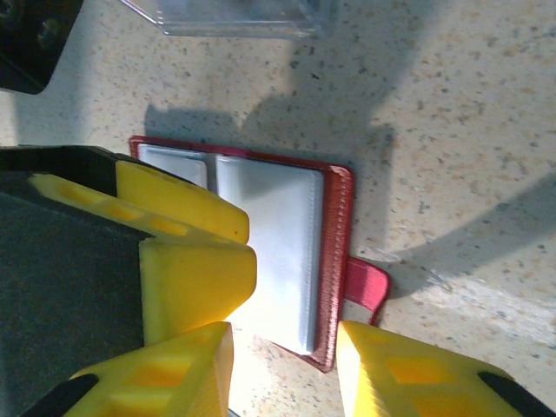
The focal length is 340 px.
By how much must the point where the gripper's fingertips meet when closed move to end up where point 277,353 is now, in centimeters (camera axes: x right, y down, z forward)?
(-0.2, 4.8, 10.5)

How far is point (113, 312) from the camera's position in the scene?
7.5 centimetres

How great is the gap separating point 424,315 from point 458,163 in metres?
0.06

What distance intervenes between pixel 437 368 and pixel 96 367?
67mm

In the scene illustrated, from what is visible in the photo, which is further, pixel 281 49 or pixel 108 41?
pixel 108 41

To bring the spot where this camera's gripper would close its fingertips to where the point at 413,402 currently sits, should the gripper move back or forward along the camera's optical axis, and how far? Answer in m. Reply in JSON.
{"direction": "back", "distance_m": 0.037}

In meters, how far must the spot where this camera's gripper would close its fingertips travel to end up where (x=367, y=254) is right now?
0.07

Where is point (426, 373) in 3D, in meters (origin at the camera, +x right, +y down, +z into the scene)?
(0.031, 0.033, 0.070)

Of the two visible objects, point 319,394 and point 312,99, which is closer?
point 312,99

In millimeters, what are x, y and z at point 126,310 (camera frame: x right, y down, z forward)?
(-34, 22, 75)

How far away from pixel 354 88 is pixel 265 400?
19.2cm

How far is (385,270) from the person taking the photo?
0.14 meters

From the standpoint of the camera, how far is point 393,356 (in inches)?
2.75

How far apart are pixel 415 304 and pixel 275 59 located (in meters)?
0.12

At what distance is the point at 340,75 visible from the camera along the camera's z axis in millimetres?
135

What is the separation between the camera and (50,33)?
0.370 ft

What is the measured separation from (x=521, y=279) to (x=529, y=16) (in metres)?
0.08

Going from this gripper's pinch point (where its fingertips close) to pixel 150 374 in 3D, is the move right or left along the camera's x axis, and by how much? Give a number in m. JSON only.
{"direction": "left", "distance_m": 0.028}

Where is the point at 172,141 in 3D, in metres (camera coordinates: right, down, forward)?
(-0.065, -0.043, 0.205)

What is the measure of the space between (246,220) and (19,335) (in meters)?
0.09

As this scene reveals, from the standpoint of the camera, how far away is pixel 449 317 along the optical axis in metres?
0.13

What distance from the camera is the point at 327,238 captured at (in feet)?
0.50

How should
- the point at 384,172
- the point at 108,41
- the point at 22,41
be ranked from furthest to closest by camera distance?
the point at 108,41, the point at 384,172, the point at 22,41

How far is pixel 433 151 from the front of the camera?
0.12 m

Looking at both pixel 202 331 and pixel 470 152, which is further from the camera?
pixel 470 152

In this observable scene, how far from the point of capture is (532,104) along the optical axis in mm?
102

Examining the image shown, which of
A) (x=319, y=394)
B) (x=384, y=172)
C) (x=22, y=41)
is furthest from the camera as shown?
(x=319, y=394)
